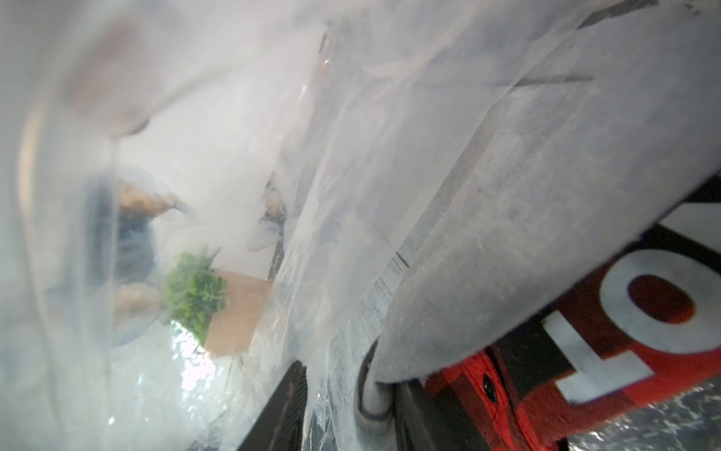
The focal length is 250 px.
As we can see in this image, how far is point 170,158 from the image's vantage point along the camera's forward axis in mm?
503

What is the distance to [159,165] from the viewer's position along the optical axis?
505 millimetres

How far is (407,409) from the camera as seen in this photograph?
0.07 m

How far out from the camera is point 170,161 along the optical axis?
0.50 metres

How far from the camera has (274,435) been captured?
63 mm

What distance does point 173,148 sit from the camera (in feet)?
1.65

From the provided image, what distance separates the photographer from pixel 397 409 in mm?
77

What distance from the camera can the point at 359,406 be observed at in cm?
7.7

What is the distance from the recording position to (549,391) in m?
0.10
